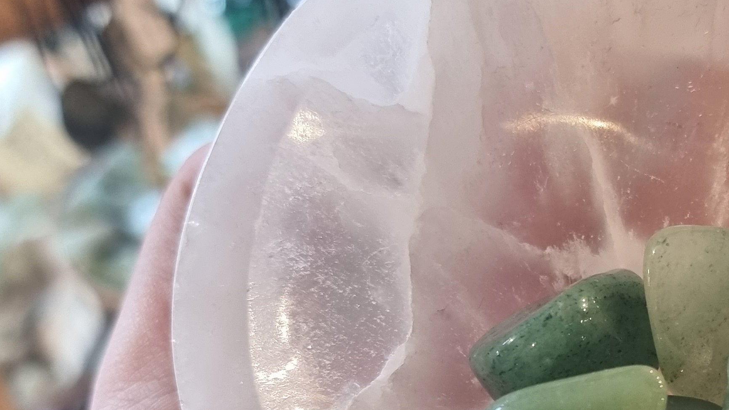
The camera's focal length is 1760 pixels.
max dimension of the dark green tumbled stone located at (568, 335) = 0.8 inches.
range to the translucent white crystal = 8.6 inches.
